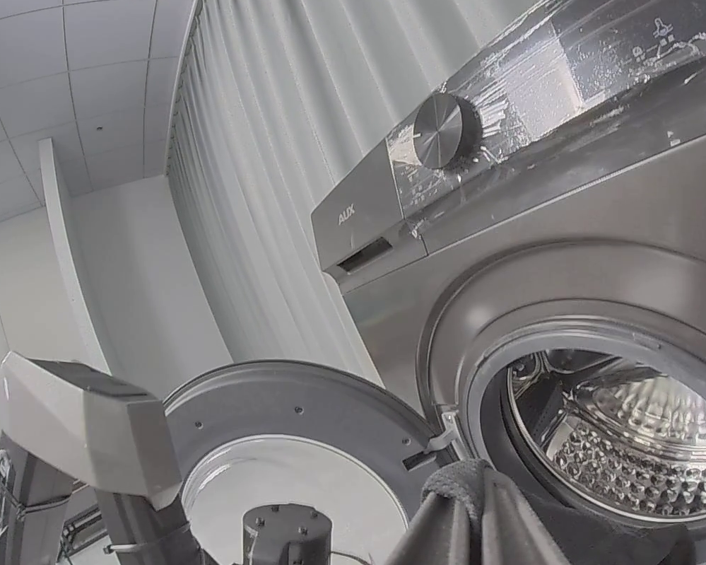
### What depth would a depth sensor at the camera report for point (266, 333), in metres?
2.73 m.

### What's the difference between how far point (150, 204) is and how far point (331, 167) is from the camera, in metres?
2.85 m.

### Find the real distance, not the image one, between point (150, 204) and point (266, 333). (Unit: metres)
2.59 m.

